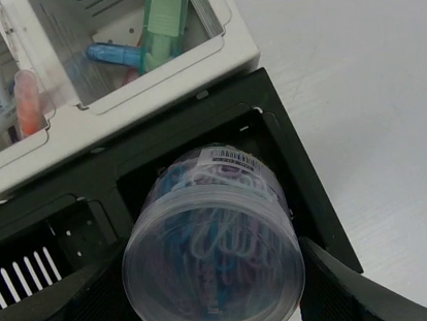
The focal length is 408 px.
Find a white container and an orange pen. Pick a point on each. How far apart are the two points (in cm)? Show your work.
White container: pixel (226, 35), depth ≈ 18.4 cm
Orange pen: pixel (28, 106), depth ≈ 17.9 cm
Offset in the image plane ≈ 9.4 cm
Depth offset = 18.4 − 17.9 = 0.5 cm
Total distance = √(offset in the image plane² + depth offset²) = √(9.4² + 0.5²) = 9.4 cm
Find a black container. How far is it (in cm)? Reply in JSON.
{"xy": [303, 179], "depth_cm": 18.7}
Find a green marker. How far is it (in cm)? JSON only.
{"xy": [162, 13], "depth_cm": 24.8}
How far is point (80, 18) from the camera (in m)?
0.262
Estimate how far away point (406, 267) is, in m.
0.320
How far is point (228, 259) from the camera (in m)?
0.129
